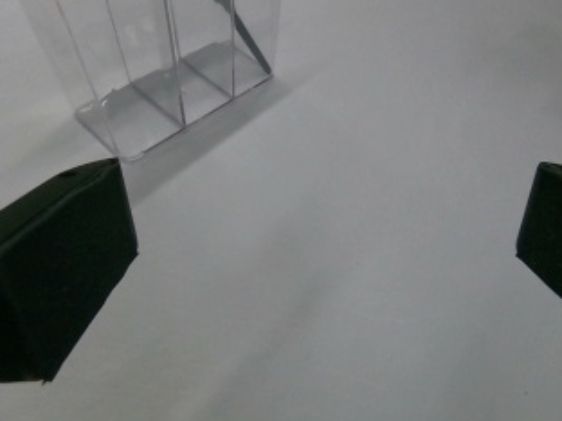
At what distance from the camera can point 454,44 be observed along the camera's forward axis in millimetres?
336

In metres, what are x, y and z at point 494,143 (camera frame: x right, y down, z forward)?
(0.153, -0.048, 0.270)

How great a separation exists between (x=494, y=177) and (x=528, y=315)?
9.5 centimetres

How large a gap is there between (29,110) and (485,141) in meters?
0.304

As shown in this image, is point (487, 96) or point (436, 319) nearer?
point (436, 319)

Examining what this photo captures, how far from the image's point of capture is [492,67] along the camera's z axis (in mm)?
321

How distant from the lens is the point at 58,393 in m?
0.167

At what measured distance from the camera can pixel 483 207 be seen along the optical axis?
237 mm

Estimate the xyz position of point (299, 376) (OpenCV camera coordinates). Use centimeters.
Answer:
(0.9, 7.5, 17.6)

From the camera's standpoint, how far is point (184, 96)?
0.763 feet

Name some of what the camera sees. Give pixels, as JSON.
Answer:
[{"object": "clear plastic holder", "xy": [157, 69]}]

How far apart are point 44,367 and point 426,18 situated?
39.5 cm

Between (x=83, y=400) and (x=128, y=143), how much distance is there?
0.437 feet

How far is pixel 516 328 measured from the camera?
0.639 feet

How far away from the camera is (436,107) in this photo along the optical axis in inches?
11.30

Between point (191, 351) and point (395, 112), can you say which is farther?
point (395, 112)

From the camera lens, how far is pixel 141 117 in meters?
0.221

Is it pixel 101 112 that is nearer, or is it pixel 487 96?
pixel 101 112
